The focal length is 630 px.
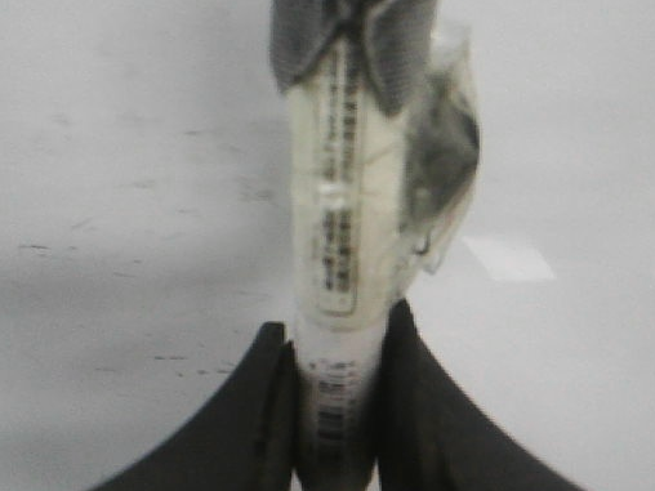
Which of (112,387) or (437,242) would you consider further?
(112,387)

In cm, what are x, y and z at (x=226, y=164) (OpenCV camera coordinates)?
(-2.5, -2.0, 15.5)

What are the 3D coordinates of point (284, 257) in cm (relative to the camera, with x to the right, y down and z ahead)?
(-1.2, 0.3, 17.2)

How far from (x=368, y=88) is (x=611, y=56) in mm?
89

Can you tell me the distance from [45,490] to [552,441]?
0.180 meters

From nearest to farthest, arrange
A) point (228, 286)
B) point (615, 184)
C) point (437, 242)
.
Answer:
point (437, 242) < point (615, 184) < point (228, 286)

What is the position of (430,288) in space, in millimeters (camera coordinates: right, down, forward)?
(29, 12, 179)

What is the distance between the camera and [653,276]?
0.174 m

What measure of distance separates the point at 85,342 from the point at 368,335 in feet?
0.406

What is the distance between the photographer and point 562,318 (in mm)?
184

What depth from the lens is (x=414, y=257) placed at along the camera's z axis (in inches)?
5.03

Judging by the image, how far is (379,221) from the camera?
0.086m

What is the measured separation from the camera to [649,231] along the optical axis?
0.166 metres

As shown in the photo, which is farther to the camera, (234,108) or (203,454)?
(234,108)

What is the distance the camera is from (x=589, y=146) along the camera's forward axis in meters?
0.152

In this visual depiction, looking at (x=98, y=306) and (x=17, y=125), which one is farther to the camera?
(x=98, y=306)

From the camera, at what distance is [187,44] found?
13.7 centimetres

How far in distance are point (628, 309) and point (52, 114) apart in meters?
0.162

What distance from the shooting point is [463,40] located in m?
0.138

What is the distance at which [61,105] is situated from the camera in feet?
0.486

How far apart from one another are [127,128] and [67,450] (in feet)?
0.416

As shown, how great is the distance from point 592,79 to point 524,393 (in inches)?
4.10

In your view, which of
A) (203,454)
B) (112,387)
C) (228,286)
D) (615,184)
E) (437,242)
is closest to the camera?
(203,454)
